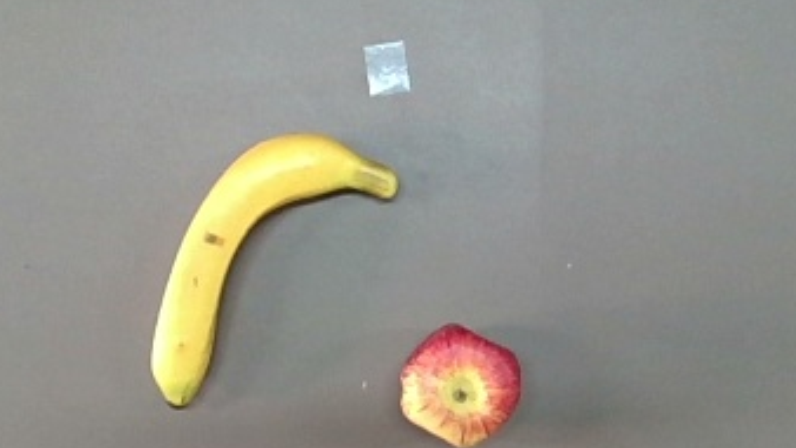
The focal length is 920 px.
Query: Using the yellow banana as the anchor, say whether the red apple is right or left of it in the image.
Result: right
Query: Is the red apple too wide to be grasped by fingers that can open only to 0.035 m? Answer yes or no.
Result: yes
Query: To place the yellow banana at the red apple, would a person move it down or up in the picture?
Result: down
